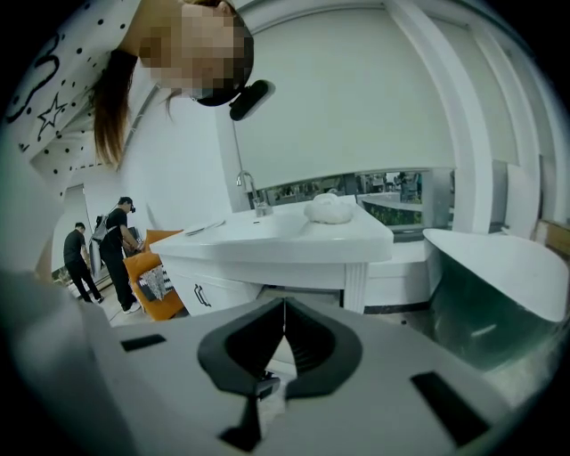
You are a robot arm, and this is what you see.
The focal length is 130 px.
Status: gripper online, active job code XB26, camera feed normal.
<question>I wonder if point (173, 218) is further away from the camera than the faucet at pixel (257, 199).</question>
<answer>Yes</answer>
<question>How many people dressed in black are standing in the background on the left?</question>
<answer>There are two people dressed in black.</answer>
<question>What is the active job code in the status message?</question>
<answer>The active job code is XB26.</answer>
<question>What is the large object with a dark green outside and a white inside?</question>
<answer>It looks like a freestanding bathtub.</answer>
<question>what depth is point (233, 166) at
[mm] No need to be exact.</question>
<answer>Point (233, 166) sits about 908 mm away.</answer>
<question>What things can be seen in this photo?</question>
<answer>People, a sink counter, a faucet, a bathtub, an orange chair, window blinds, a black gripper</answer>
